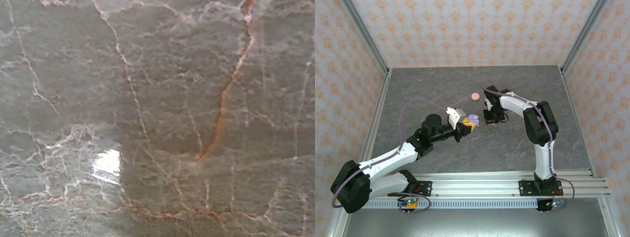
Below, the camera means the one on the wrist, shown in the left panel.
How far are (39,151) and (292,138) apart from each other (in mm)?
61

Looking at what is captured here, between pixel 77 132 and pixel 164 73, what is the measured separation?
0.027 metres

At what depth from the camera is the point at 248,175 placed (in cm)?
8.4

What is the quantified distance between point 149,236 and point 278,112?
4.7 centimetres

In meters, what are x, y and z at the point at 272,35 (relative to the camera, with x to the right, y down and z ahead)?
(0.022, -0.016, 0.071)

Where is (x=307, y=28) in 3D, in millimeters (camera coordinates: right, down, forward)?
(28, -17, 69)

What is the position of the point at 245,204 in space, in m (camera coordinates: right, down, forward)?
(0.021, 0.020, 0.087)

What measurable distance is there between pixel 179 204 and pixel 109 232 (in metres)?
0.022

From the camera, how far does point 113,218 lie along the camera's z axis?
0.098 m

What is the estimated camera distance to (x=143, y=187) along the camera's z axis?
9.2cm

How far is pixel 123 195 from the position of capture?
0.308ft

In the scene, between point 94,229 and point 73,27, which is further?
point 94,229

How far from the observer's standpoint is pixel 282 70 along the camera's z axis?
2.89 inches

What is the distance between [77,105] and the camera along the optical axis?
0.283 ft

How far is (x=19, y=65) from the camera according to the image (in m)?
0.085

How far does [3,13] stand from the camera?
0.081m

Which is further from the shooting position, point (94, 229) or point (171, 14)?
point (94, 229)

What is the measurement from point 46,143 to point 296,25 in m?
0.063

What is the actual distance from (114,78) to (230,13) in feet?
0.092

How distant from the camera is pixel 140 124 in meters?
0.085
